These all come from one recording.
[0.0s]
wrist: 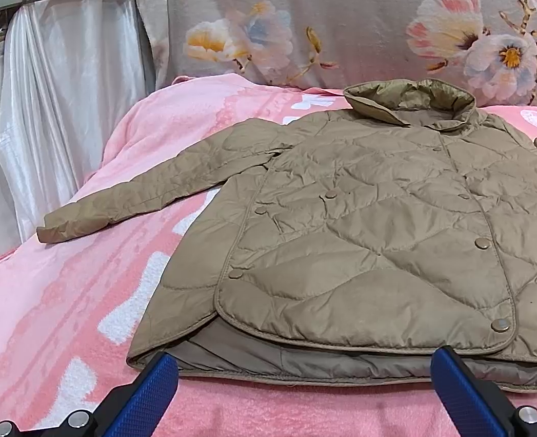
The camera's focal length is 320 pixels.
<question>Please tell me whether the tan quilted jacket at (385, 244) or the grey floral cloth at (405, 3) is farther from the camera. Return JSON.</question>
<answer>{"estimate": "grey floral cloth"}</answer>
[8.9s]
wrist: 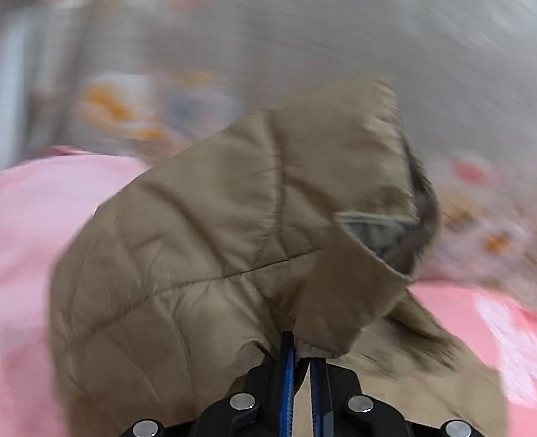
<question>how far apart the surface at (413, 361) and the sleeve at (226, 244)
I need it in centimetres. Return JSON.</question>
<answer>{"estimate_cm": 36.1}</answer>
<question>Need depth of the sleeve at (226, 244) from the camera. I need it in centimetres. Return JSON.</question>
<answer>{"estimate_cm": 12.9}</answer>
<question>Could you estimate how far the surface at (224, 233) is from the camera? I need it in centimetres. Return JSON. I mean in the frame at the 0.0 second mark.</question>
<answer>{"estimate_cm": 32.1}</answer>
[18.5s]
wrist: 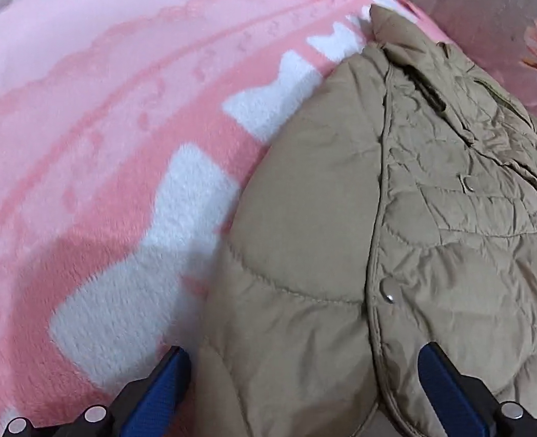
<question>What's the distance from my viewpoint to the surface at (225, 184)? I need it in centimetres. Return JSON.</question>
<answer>{"estimate_cm": 14.9}</answer>
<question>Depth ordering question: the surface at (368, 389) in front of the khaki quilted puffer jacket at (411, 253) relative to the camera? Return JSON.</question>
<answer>{"estimate": true}</answer>
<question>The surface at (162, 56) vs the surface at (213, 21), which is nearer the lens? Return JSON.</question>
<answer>{"estimate": "surface at (162, 56)"}</answer>
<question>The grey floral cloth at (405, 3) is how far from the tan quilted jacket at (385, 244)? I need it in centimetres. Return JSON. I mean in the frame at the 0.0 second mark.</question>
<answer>{"estimate_cm": 58.4}</answer>
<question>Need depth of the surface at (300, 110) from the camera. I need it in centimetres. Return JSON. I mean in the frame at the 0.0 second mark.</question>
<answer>{"estimate_cm": 67.4}</answer>
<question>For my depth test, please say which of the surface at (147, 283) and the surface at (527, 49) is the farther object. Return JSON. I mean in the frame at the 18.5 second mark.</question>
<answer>{"estimate": "surface at (527, 49)"}</answer>
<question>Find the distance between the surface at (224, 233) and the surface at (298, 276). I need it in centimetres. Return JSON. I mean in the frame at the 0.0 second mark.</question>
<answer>{"estimate_cm": 11.8}</answer>
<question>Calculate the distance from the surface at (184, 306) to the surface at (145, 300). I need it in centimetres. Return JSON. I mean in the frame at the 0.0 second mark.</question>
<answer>{"estimate_cm": 6.5}</answer>
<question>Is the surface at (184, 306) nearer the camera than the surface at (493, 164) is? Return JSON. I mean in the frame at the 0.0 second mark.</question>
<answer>{"estimate": true}</answer>
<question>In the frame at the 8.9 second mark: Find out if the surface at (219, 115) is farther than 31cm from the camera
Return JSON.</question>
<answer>{"estimate": true}</answer>
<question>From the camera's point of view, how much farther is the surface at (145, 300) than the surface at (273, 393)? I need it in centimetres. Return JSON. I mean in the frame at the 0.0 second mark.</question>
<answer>{"estimate_cm": 10.0}</answer>
